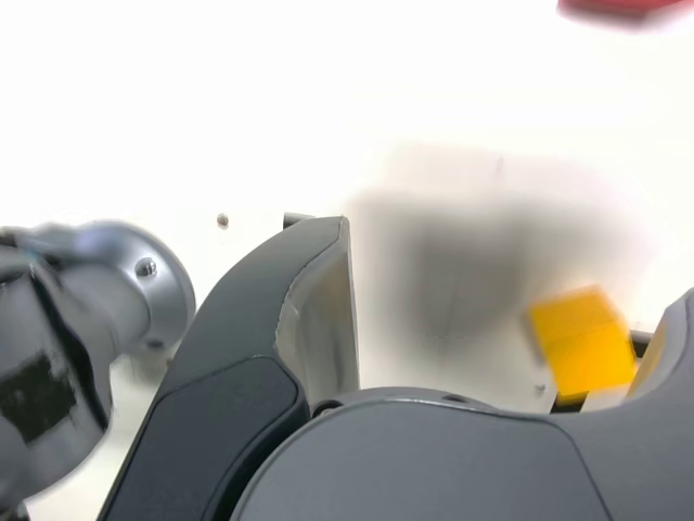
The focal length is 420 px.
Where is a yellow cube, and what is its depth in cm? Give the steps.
Location: (582, 342)
Edge pixels: (568, 293), (600, 390)
Span in pixels = sqrt((600 - 568)^2 + (390 - 293)^2) = 102 px
True span ≈ 5.5 cm
Distance from the camera = focal length * true span / span in pixels = 420 * 5.5 / 102 = 22.6 cm
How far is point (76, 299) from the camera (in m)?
0.240
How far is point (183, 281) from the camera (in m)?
0.288
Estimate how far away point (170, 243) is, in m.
0.285
